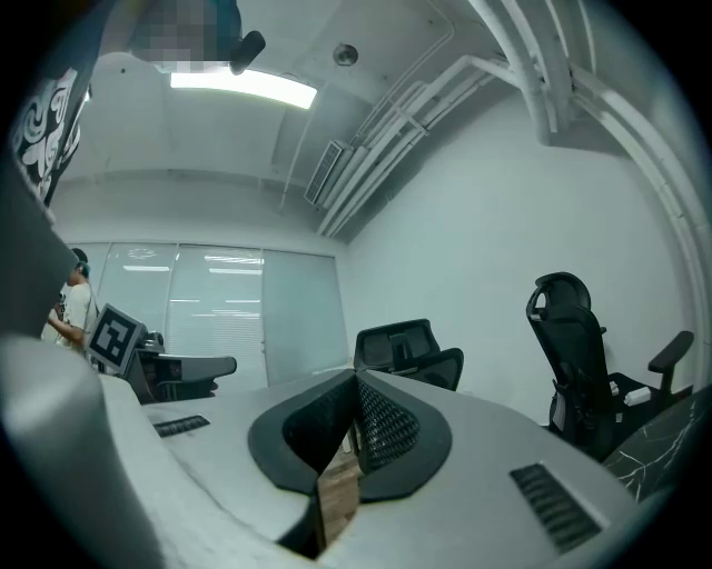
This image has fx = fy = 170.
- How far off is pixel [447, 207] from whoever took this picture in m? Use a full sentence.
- The distance between the camera and pixel [447, 207] comes out to 1.4 meters.
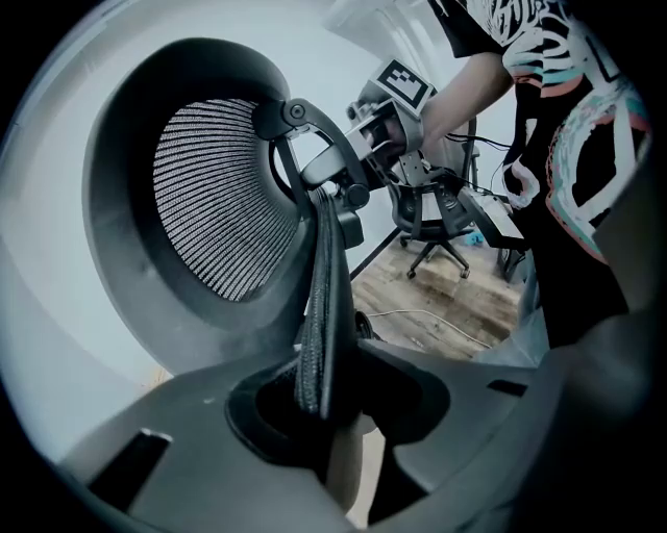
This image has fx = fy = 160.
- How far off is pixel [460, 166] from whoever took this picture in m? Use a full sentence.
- The distance between the camera and pixel [460, 166] comes out to 0.5 meters.
